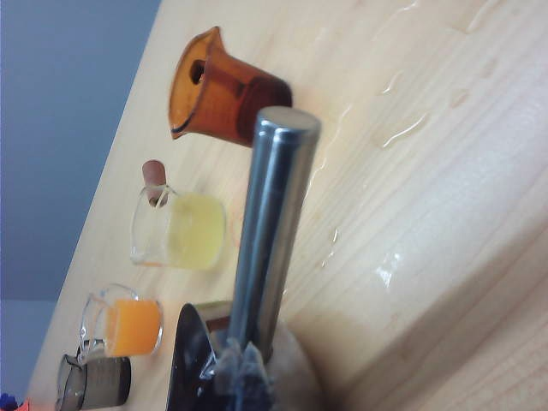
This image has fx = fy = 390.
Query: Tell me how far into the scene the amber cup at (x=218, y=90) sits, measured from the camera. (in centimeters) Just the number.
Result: 21.9
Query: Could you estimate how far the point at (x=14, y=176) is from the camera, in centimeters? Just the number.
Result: 178.0
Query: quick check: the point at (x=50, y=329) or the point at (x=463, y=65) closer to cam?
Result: point at (x=463, y=65)
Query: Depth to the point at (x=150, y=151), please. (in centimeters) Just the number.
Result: 49.9
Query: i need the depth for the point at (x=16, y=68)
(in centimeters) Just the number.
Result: 147.4
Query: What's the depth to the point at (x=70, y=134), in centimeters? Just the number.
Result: 174.6
